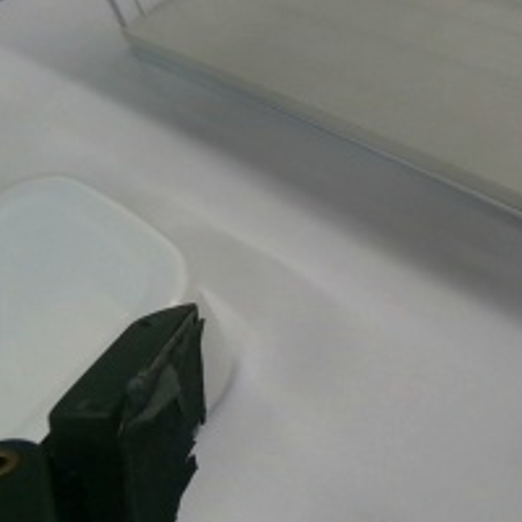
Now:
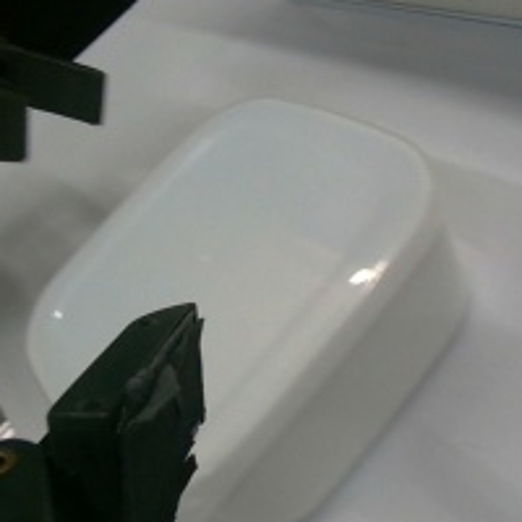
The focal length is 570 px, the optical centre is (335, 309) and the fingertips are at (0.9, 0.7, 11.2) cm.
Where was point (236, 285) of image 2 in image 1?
[22, 351]
